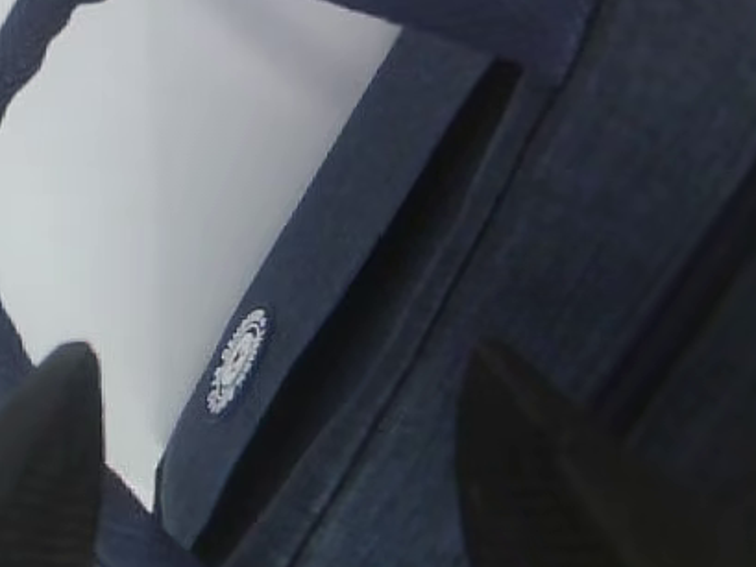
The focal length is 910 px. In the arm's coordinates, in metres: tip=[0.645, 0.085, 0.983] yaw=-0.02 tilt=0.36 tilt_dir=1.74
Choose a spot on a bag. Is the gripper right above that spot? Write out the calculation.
Bag: pixel (588, 168)
Where the gripper would land: (303, 304)
Error right in the image ~ 0.045 m
Error up in the image ~ 0.035 m
Image right, in the arm's axes = (cos(yaw), sin(yaw)) = (cos(-0.02), sin(-0.02)) = (1.000, -0.020)
Image up, in the arm's axes = (-sin(yaw), cos(yaw)) = (0.020, 1.000)
Move = error right * image right + error up * image up = 0.045 * (1.000, -0.020) + 0.035 * (0.020, 1.000) = (0.046, 0.034) m
Goal = tip + move = (0.645, 0.085) + (0.046, 0.034) = (0.691, 0.119) m
Length of the move = sqrt(0.046**2 + 0.034**2) = 0.057 m
Lined up (within 0.02 m)? 0.057 >= 0.02, so no
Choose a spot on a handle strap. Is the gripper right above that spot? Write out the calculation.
Handle strap: pixel (514, 12)
Where the gripper would land: (303, 304)
Error right in the image ~ 0.034 m
Error up in the image ~ 0.059 m
Image right, in the arm's axes = (cos(yaw), sin(yaw)) = (cos(-0.02), sin(-0.02)) = (1.000, -0.020)
Image up, in the arm's axes = (-sin(yaw), cos(yaw)) = (0.020, 1.000)
Move = error right * image right + error up * image up = 0.034 * (1.000, -0.020) + 0.059 * (0.020, 1.000) = (0.035, 0.058) m
Goal = tip + move = (0.645, 0.085) + (0.035, 0.058) = (0.680, 0.143) m
Length of the move = sqrt(0.035**2 + 0.058**2) = 0.068 m
Lined up (within 0.02 m)? 0.068 >= 0.02, so no
